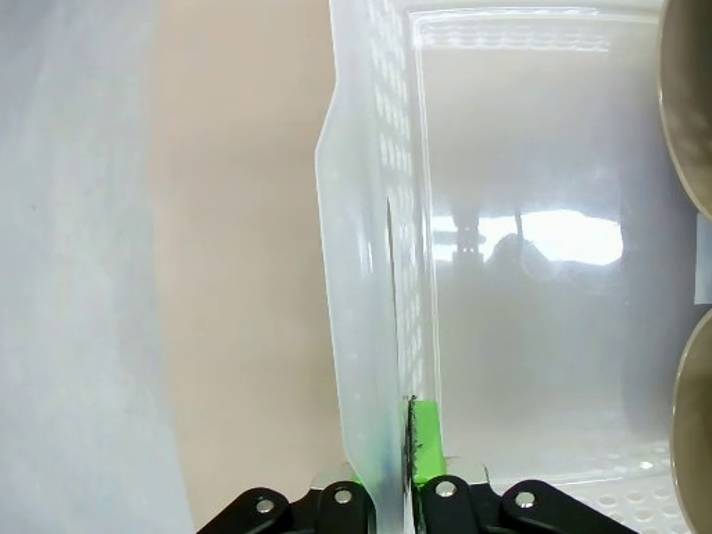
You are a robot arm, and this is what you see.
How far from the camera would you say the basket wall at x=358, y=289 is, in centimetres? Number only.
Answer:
10.8
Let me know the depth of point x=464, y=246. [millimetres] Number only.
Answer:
210
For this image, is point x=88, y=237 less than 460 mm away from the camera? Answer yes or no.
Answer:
No
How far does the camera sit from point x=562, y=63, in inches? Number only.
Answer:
7.8
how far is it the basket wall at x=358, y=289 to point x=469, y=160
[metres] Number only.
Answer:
0.121
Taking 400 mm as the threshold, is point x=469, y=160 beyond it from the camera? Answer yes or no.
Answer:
No
